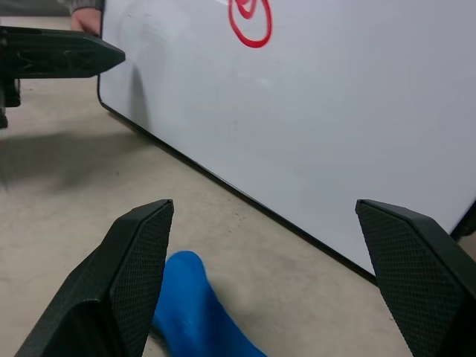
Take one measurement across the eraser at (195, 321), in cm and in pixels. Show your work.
Actual size ~ 2.6 cm
Edges: (166, 341), (221, 304)
Size in the image = sqrt((221 - 166)**2 + (341 - 304)**2) = 66 px
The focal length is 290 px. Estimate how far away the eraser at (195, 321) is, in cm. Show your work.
Depth = focal length * actual size / size in the image = 290 * 2.6 / 66 = 11.4 cm
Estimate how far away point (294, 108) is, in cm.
17.0
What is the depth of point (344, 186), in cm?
16.6
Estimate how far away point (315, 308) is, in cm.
15.4
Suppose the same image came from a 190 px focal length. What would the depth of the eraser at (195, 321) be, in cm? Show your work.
Depth = focal length * actual size / size in the image = 190 * 2.6 / 66 = 7.5 cm
